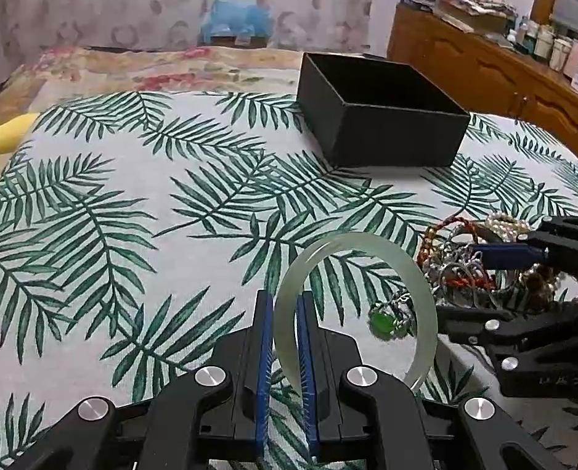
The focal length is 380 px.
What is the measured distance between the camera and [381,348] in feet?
0.626

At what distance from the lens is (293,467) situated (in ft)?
0.461

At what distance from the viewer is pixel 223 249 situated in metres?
0.226

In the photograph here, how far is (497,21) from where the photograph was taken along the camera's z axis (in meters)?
1.451

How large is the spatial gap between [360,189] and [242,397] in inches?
9.25

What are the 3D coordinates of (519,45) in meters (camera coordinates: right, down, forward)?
(1.136, -0.901, 1.436)

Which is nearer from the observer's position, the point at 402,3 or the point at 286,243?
the point at 286,243

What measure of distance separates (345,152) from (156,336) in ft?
0.664

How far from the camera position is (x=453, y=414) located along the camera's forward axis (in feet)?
0.222

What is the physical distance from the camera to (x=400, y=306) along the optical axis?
21.3 cm

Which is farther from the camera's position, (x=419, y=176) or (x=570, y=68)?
(x=570, y=68)

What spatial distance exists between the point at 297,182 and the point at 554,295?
0.715 ft

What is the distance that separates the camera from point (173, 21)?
176.9 centimetres

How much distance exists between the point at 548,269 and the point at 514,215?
85mm

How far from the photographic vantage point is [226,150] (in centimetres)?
30.4

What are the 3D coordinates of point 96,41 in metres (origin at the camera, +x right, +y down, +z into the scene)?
(-1.074, -1.057, 1.706)

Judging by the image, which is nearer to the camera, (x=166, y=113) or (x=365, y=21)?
(x=166, y=113)

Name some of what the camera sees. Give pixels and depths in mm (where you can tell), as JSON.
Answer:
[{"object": "open black box", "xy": [384, 115], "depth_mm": 280}, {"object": "pale green jade bangle", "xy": [415, 282]}, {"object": "wooden dresser", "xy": [489, 66], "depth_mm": 1411}]
